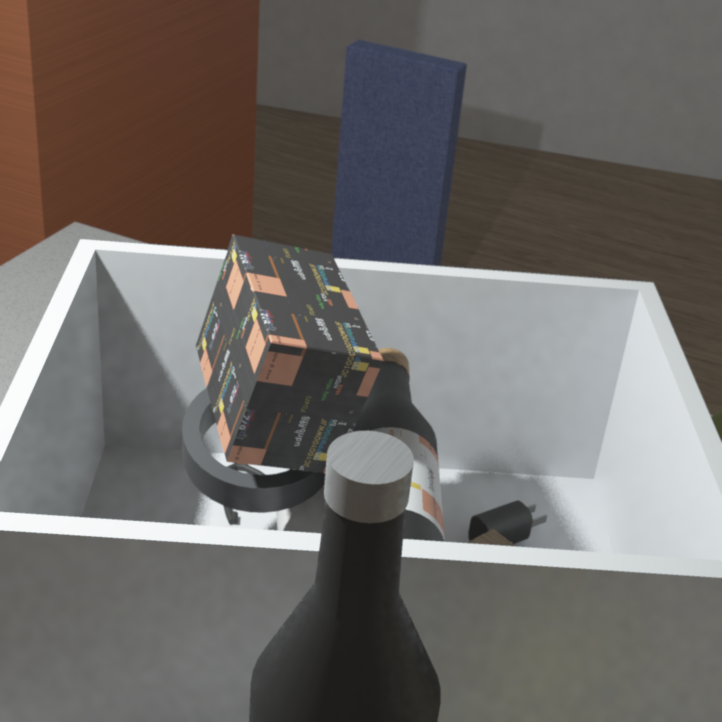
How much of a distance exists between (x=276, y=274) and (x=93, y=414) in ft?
0.709

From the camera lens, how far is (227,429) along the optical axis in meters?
0.663

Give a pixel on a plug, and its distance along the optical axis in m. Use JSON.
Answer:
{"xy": [506, 521], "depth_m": 0.795}

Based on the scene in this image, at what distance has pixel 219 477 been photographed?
692mm

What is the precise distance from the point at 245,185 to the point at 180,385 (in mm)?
1223

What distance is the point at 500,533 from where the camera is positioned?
79.2 cm

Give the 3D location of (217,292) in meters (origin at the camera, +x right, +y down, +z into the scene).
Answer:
(-0.090, -0.043, 0.719)

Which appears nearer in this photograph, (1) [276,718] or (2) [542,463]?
(1) [276,718]

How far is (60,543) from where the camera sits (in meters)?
0.546

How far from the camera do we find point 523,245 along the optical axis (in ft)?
11.014

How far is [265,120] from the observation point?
4.020m

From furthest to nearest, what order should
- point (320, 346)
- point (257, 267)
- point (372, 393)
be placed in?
point (372, 393) > point (257, 267) > point (320, 346)

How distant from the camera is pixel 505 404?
85.0 centimetres

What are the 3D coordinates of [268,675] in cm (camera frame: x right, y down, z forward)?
(-3.6, 12.1, 44.3)

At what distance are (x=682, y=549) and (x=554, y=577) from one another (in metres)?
0.144

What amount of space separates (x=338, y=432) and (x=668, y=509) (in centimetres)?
20.7

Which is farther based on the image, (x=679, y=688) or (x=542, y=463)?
(x=542, y=463)

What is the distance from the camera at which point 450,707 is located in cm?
60.5
